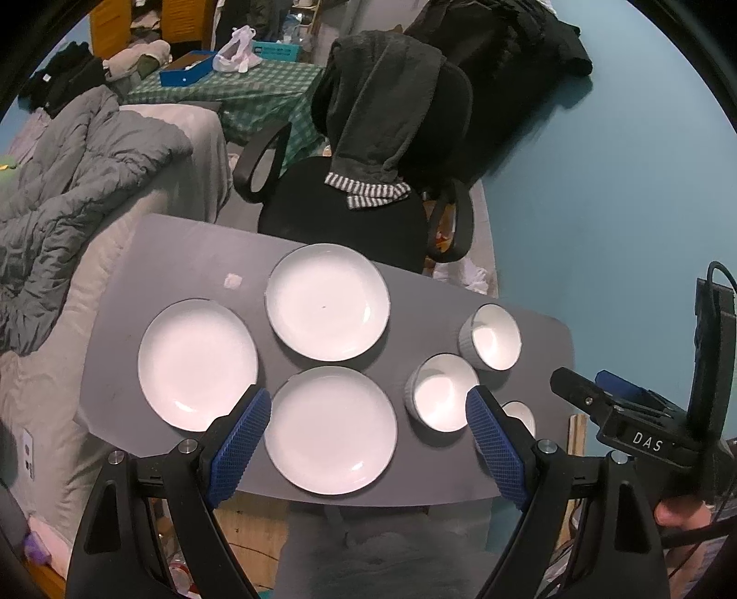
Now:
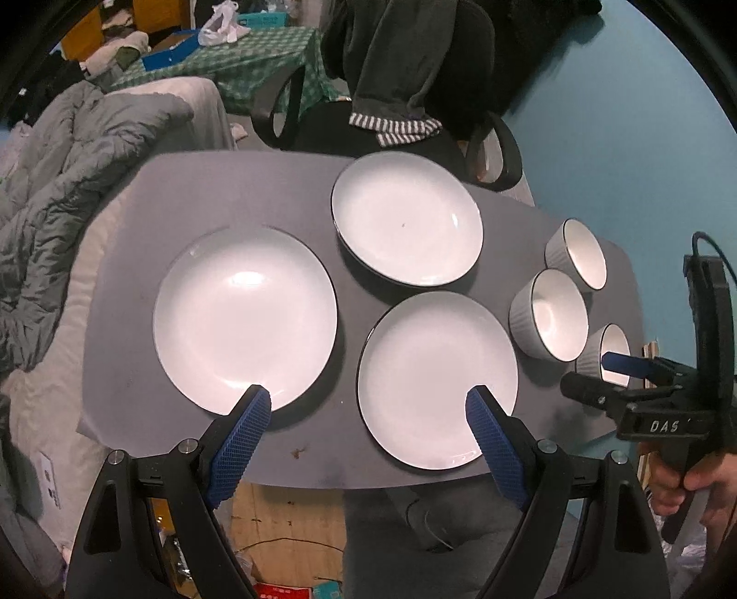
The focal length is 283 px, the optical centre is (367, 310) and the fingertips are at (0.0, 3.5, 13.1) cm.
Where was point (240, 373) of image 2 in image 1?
[193, 404]
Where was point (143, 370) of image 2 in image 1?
[126, 387]
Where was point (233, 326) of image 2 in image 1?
[191, 371]
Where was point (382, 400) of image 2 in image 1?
[286, 440]
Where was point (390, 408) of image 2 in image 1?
[291, 447]
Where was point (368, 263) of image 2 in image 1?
[285, 339]
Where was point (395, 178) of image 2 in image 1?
[324, 267]
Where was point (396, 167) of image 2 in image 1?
[327, 257]
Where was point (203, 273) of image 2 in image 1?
[173, 329]
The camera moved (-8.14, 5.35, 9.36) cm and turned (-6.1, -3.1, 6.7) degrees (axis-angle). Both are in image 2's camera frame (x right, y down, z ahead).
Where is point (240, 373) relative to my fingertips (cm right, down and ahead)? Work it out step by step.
Same point in image 1: (193, 404)
Lens distortion: too large to triangulate
Depth ≈ 22.6 cm
Right of the camera ≈ -11.1 cm
Down from the camera ≈ 5.5 cm
From the fingertips = (right, down, depth) - fingertips = (-11.1, 5.5, 22.6) - (0.0, 3.5, 13.1) = (-11.1, 2.0, 9.5) cm
Between the fingers? no
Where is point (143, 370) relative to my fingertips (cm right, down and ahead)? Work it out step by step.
Same point in image 1: (126, 387)
Lens distortion: too large to triangulate
Depth ≈ 21.1 cm
Right of the camera ≈ -22.2 cm
Down from the camera ≈ 5.9 cm
From the fingertips = (right, down, depth) - fingertips = (-22.2, 5.9, 21.1) - (0.0, 3.5, 13.1) = (-22.2, 2.4, 8.0) cm
Between the fingers? no
